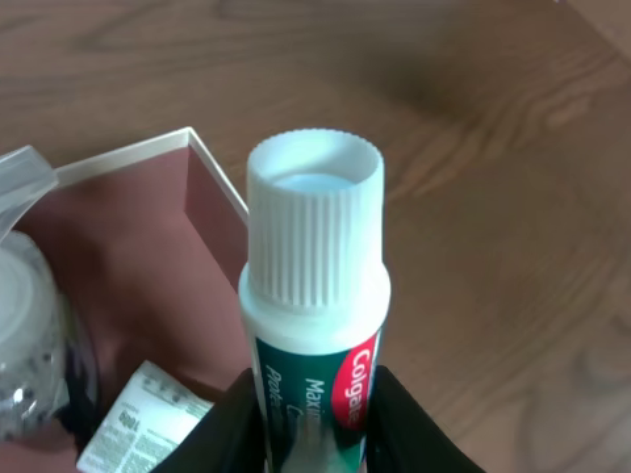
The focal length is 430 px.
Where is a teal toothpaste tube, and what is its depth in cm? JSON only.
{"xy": [313, 281], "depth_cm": 5.9}
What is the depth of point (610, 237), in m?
0.425
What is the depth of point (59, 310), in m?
0.170
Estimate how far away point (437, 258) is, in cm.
35.2
